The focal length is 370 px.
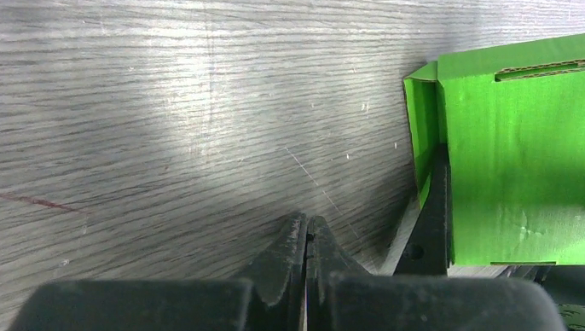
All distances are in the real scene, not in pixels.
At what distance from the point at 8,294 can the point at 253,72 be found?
0.290 ft

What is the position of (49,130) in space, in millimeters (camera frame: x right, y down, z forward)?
(-57, -8, 89)

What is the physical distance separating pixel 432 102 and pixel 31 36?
160mm

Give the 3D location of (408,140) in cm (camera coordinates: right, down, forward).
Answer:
(5.9, -1.3, 18.6)

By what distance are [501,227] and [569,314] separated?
0.05 m

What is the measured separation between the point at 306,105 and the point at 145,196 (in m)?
0.06

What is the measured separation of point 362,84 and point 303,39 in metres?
0.04

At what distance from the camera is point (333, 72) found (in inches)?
5.53

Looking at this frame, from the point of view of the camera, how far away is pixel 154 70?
0.328 feet

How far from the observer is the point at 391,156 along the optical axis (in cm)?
18.0

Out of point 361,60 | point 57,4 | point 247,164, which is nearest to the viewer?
point 57,4

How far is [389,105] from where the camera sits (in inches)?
6.62

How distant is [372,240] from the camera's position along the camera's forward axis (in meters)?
0.19

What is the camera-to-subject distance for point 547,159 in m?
0.16

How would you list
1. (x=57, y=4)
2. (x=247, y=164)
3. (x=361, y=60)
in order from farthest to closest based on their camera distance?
(x=361, y=60), (x=247, y=164), (x=57, y=4)

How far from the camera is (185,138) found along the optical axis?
111 mm

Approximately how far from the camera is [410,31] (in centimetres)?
16.3

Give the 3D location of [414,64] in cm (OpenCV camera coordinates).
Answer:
(5.7, -4.7, 17.2)

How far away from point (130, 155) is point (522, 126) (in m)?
0.16

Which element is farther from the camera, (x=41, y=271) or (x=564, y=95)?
(x=564, y=95)

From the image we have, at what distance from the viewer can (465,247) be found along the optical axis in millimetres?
208

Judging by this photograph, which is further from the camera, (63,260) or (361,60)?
(361,60)
